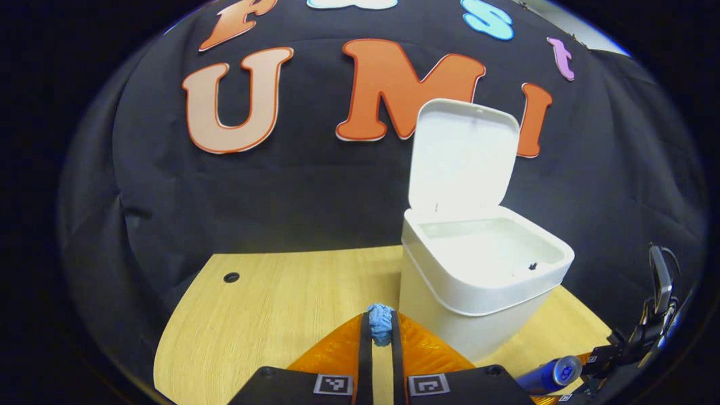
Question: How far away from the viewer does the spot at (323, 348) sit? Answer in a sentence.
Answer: From where the picture was taken, the spot at (323, 348) is about 8 cm away.

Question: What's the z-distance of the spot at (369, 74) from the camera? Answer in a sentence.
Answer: In camera coordinates, the spot at (369, 74) has a depth of 41 cm.

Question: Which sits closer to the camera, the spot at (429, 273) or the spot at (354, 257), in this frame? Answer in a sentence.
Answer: In this photo, of the spot at (429, 273) and the spot at (354, 257), the one closer to the camera is the spot at (429, 273).

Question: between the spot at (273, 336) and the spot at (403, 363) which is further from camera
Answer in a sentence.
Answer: From the camera's viewpoint, the farther of the spot at (273, 336) and the spot at (403, 363) is the spot at (273, 336).

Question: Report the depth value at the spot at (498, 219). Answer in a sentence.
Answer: The depth of the spot at (498, 219) is 33 cm.

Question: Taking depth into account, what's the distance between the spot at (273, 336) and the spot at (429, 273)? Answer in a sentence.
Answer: The estimated distance from the spot at (429, 273) to the spot at (273, 336) is 39 cm.

